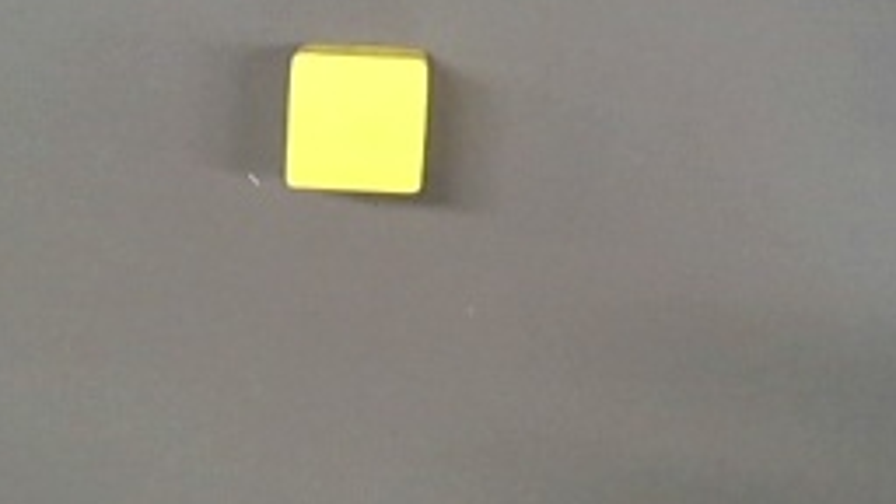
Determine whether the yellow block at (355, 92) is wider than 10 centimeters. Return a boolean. False
